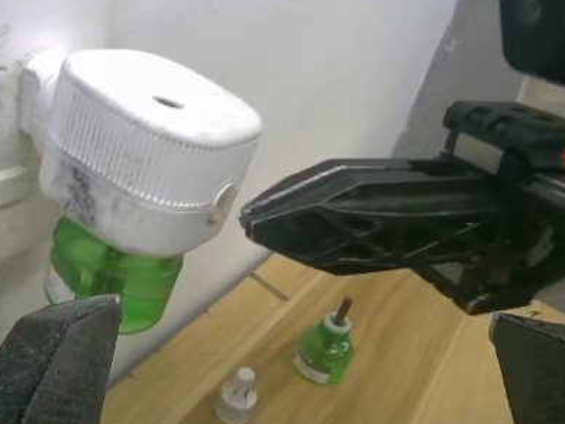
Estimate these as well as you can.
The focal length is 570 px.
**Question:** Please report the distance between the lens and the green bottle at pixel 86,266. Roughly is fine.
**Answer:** about 18cm

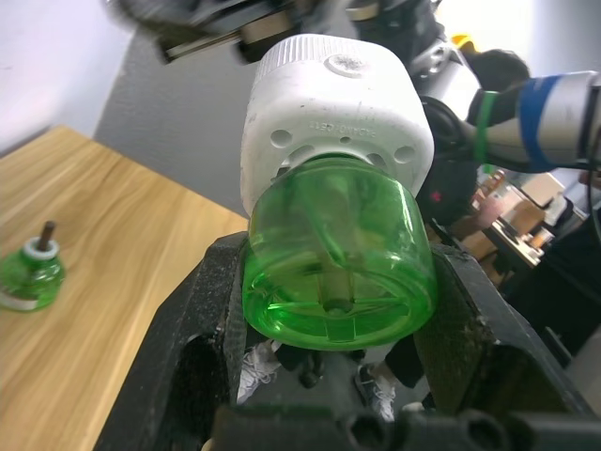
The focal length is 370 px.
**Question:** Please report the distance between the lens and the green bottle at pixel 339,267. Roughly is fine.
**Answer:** about 7cm

